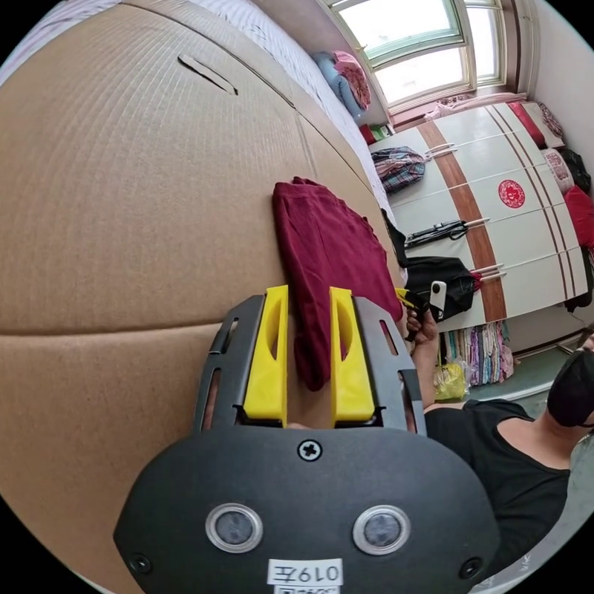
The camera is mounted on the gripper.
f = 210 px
Operator: What depth would a depth sensor at the camera report for the spot at pixel 309,165? (in millimeters) Answer in JSON.
Robot: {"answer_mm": 643}
Operator: What depth would a depth sensor at the camera report for the spot at pixel 159,382? (in millimeters) Answer in JSON.
Robot: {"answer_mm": 193}
Operator: What depth would a depth sensor at the camera report for the spot at pixel 237,211? (in millimeters) Answer in JSON.
Robot: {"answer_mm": 343}
Operator: What depth would a depth sensor at the camera report for the spot at pixel 148,247? (in millimeters) Answer in JSON.
Robot: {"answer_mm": 209}
Operator: What depth would a depth sensor at the camera report for the spot at pixel 151,370? (in millimeters) Answer in JSON.
Robot: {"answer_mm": 190}
